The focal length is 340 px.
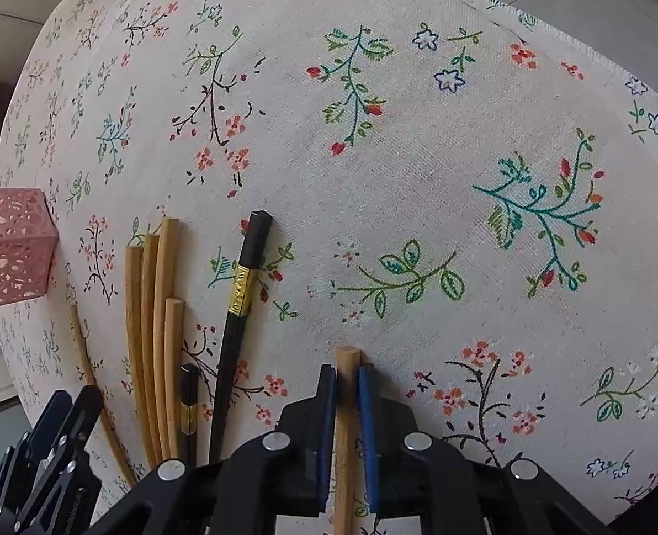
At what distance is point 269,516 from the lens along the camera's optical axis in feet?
0.175

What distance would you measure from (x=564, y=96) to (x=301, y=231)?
0.354 ft

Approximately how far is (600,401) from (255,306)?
0.140 meters

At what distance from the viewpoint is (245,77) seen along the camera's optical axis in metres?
0.129

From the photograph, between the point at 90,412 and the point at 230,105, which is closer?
the point at 230,105

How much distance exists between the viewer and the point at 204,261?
5.65 inches

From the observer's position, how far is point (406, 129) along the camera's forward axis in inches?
4.21

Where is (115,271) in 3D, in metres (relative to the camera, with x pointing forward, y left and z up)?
(0.171, 0.126, 0.000)

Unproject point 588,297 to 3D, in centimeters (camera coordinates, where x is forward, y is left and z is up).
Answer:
(8.8, -8.5, -0.8)

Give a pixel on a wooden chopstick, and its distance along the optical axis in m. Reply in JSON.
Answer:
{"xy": [345, 424], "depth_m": 0.121}

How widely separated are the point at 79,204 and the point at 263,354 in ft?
0.569

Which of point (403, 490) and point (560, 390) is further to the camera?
point (560, 390)

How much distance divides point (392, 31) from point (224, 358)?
14.9 centimetres

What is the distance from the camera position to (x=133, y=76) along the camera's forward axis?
15.9 cm

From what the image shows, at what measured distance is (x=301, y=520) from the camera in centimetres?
14.0

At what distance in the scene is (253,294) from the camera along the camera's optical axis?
13.5cm

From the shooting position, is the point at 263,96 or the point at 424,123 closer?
the point at 424,123

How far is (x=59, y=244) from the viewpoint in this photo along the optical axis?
0.665 ft
